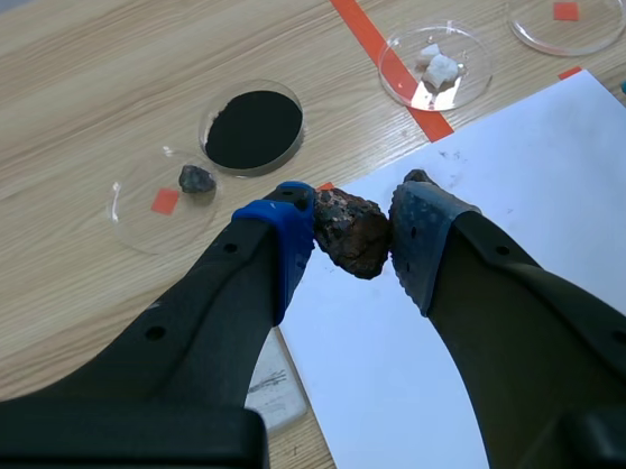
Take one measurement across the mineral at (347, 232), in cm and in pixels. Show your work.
True size ~ 2.4 cm
Endpoints: (336, 264), (361, 197)
Size in pixels = sqrt((361 - 336)**2 + (264 - 197)**2) = 72 px
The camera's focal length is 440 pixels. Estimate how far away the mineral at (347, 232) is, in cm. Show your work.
Depth = focal length * true size / size in pixels = 440 * 2.4 / 72 = 14.7 cm
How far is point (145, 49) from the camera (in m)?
0.444
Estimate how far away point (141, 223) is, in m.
0.352
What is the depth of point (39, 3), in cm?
51.0
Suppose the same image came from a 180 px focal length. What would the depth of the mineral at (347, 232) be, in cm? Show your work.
Depth = focal length * true size / size in pixels = 180 * 2.4 / 72 = 6.0 cm
